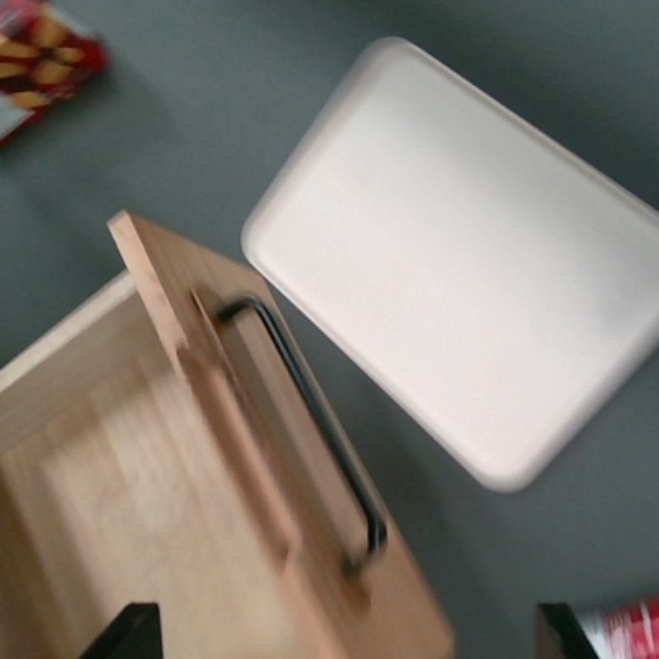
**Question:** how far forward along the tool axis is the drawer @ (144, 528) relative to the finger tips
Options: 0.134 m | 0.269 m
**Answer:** 0.269 m

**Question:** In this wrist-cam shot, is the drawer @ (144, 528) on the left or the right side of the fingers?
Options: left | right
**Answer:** left

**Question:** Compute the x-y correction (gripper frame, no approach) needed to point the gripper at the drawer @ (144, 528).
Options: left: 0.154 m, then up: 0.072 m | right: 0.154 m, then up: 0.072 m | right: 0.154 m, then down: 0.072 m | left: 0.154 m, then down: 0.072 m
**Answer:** left: 0.154 m, then down: 0.072 m

